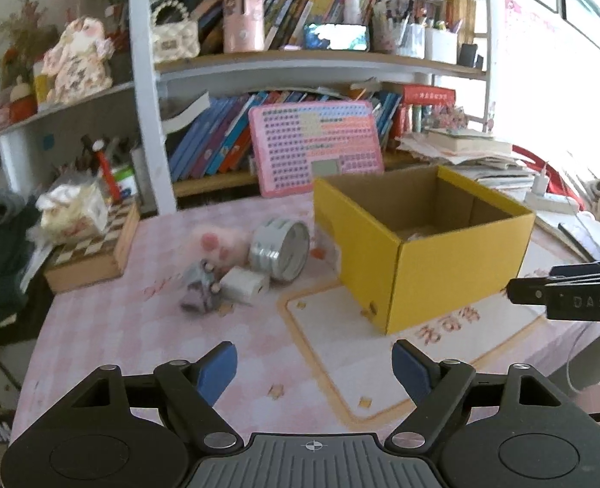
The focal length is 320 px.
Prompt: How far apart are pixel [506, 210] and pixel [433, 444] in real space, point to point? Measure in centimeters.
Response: 44.1 cm.

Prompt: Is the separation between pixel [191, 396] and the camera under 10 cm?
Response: Yes.

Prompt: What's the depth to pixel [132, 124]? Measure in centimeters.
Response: 79.6 cm.

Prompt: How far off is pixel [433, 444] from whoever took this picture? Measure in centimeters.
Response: 5.4 cm.

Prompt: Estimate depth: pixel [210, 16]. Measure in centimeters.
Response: 57.5 cm.

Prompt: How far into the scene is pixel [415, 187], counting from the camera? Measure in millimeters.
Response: 520 mm.

